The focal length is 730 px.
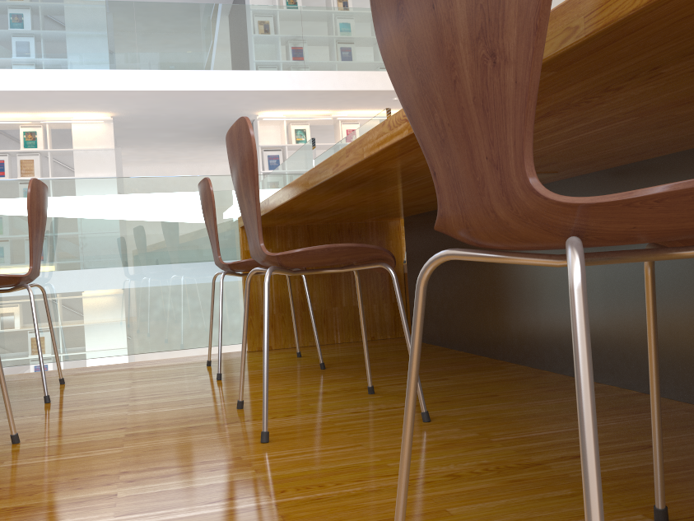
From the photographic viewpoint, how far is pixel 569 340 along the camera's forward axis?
2.07 metres

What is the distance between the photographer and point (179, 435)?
163 centimetres

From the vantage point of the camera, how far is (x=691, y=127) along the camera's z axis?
50.4 inches

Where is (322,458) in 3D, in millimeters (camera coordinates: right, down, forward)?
(-46, 369, 1357)

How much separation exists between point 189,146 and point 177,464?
33.6 ft

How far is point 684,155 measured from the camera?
1.59m

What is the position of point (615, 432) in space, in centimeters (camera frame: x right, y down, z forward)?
(52, 33, 141)

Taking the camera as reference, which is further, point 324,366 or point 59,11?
point 59,11

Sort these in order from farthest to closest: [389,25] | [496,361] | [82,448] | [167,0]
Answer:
[167,0] → [496,361] → [82,448] → [389,25]

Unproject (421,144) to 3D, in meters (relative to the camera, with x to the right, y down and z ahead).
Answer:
(0.08, -0.12, 0.76)

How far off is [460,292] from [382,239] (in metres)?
0.75

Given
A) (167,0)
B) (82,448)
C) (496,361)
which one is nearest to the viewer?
(82,448)

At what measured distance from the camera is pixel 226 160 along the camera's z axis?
12.7 metres

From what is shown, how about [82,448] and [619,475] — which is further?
[82,448]

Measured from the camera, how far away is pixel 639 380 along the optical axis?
1.79 metres

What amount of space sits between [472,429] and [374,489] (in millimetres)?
422

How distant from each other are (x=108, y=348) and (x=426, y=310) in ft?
4.47

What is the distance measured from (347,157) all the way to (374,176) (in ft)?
0.60

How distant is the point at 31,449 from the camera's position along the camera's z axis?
1.58 m

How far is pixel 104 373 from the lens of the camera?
2.83m

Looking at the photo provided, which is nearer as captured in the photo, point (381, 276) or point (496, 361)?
point (496, 361)

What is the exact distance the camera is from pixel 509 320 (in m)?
2.41

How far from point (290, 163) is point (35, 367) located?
14.8 feet
